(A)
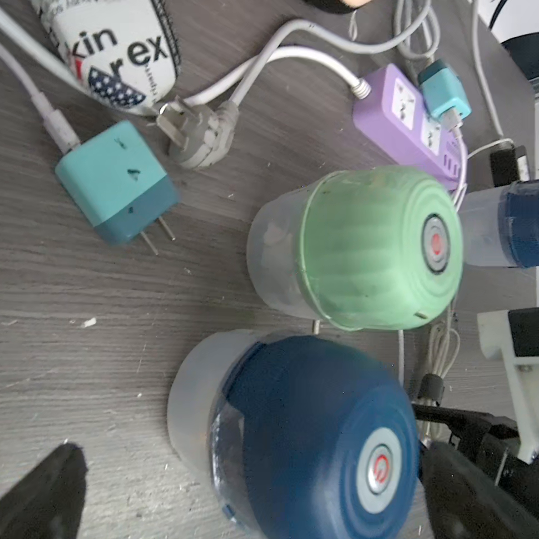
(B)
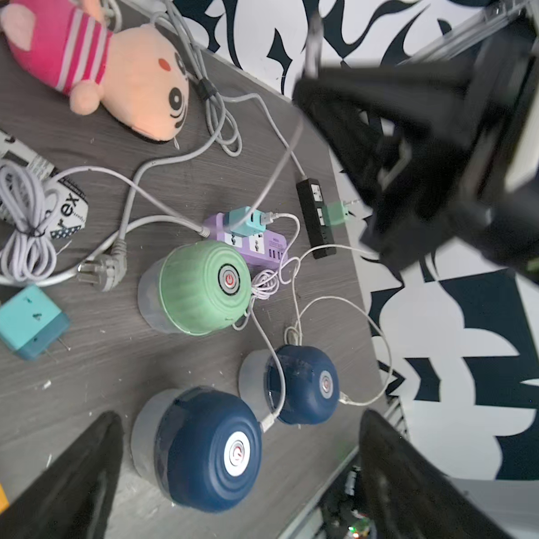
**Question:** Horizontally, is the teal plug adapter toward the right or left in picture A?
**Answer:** left

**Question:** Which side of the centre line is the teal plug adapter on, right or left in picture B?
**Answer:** left

